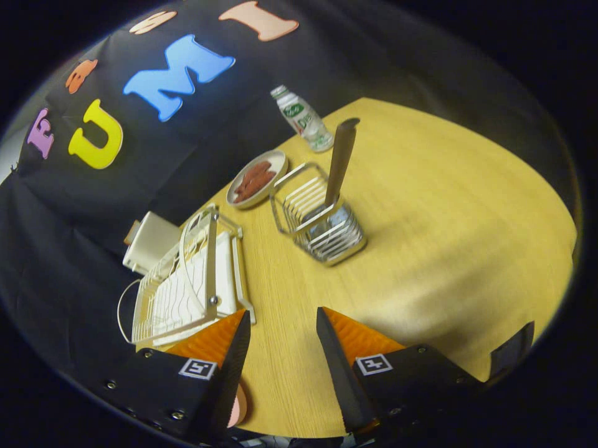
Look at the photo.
1. Give the pixel coordinates of the white dish rack.
(178, 292)
2. What's the length of the vector from the spot at pixel (246, 292) to the spot at pixel (161, 355), in millimeters? Number only.
242
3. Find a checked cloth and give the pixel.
can't see any checked cloth
4. How far away from the viewer does the table @ (440, 249) sit, in millimeters? Number only.
175
